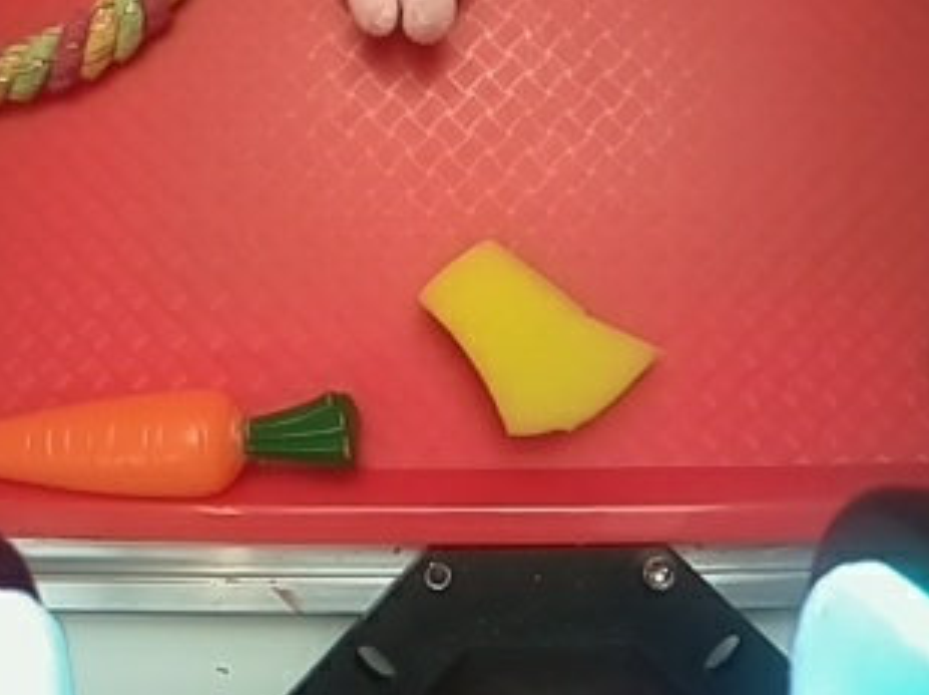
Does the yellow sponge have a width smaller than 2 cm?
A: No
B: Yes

A

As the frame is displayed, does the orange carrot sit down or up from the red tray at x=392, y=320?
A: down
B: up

A

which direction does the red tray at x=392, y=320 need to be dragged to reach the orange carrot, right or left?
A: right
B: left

B

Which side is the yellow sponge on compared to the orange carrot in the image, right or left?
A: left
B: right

B

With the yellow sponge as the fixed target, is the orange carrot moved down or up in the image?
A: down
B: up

B

